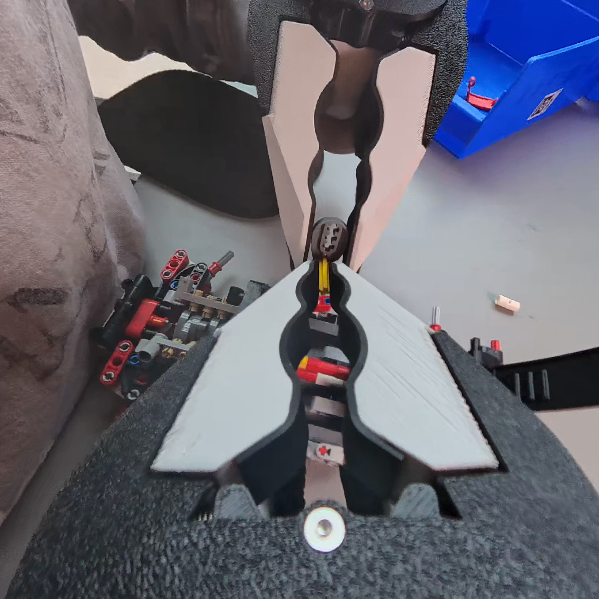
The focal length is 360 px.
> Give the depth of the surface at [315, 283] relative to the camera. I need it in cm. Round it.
13cm
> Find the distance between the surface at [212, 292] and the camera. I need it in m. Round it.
0.24m
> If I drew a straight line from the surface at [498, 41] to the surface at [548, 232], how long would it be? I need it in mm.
364mm
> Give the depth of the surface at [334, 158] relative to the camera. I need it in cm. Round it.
33cm
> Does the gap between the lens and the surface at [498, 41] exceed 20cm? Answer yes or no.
yes
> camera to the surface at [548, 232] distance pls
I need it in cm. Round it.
31cm
